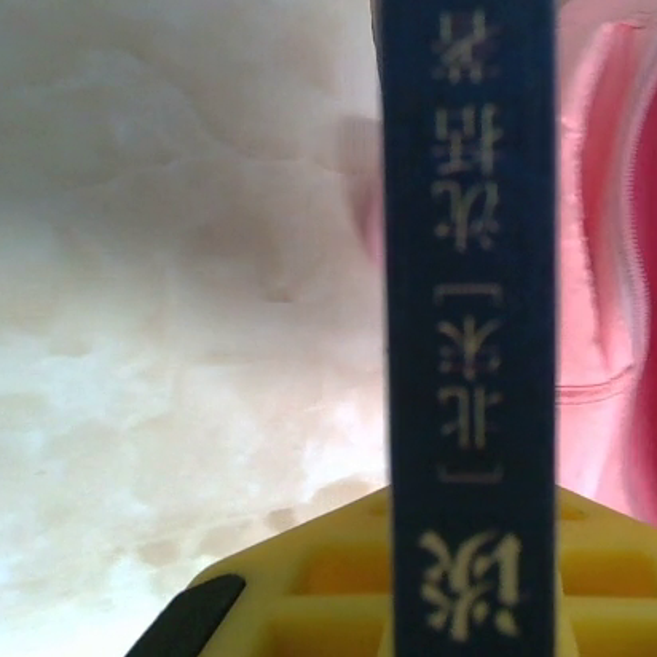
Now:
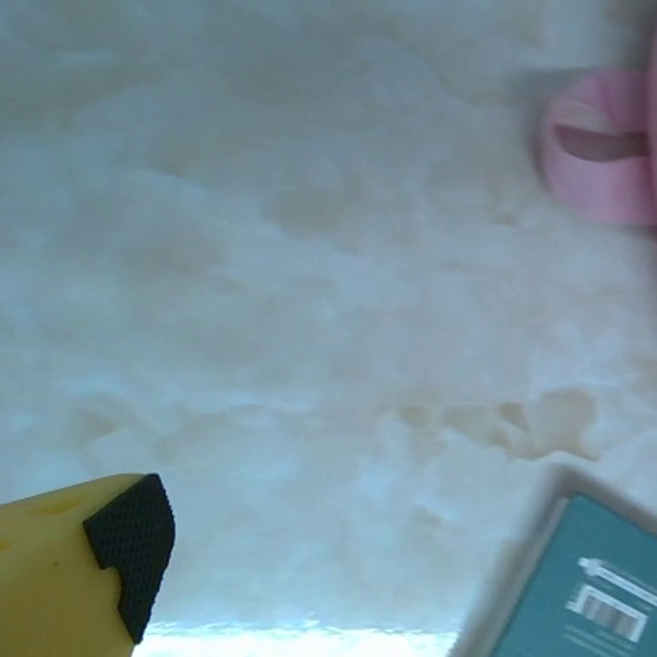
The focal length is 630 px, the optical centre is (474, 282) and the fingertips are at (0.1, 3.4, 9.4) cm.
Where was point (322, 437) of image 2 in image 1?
[20, 613]
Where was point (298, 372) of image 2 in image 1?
out of view
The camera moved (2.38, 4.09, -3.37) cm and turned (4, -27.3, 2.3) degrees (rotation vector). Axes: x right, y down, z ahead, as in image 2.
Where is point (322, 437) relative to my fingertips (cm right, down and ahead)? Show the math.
Match in image 1: (20, 613)
Lens distortion: small
With the camera's turn undone = (20, 613) rotated by (-4, 27.3, -2.3) degrees = (384, 615)
Parallax in y = 615 - 437 = 178 px
Pixels from centre = 615 - 282 = 333 px
Depth = (focal length · move down - pixels from centre · move ahead) / parallax = (630 · 4.09 - 333 · (-3.37)) / 178 = (2576.7 - (-1122.21)) / 178 = 3698.91 / 178 = 20.8 cm
Right of the camera = (x - centre x) · depth / focal length = (322 - 474) · 20.8 / 630 = -5.0 cm
Down from the camera = (y - centre y) · depth / focal length = (437 - 282) · 20.8 / 630 = 5.1 cm
Offset = (right, down, depth) - fingertips = (-5.0, 5.1, 20.8) - (0.1, 3.4, 9.4) = (-5.1, 1.7, 11.4) cm
Is that point where the fingertips would close? no
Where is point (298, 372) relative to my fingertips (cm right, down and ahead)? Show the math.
Match in image 1: out of view, so can't triangulate
Depth by eye ≈ 20.2 cm
Right of the camera = (x - centre x) · depth / focal length = (298 - 474) · 20.2 / 630 = -5.6 cm
Down from the camera = (y - centre y) · depth / focal length = (372 - 282) · 20.2 / 630 = 2.9 cm
Offset = (right, down, depth) - fingertips = (-5.6, 2.9, 20.2) - (0.1, 3.4, 9.4) = (-5.7, -0.5, 10.8) cm
Is that point where the fingertips would close? no
